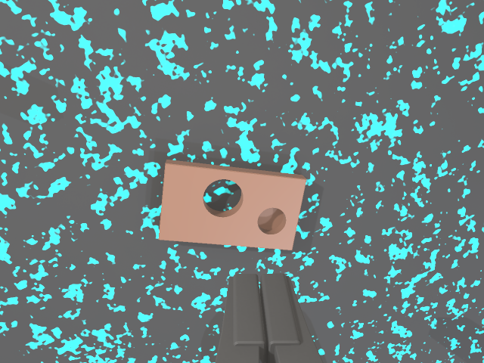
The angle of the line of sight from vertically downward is 18°.
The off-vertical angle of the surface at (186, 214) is 90°.
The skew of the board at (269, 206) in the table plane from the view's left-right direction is 8°.
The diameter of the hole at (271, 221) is 2cm.
